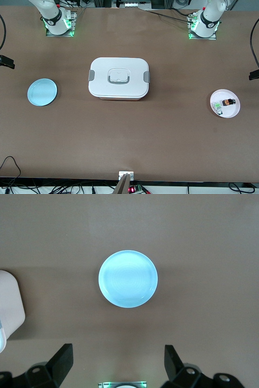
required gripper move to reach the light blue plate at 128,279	right: 7 mm, up: 59 mm, forward: 347 mm
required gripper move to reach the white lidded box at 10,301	left: 328 mm, up: 1 mm, forward: 282 mm
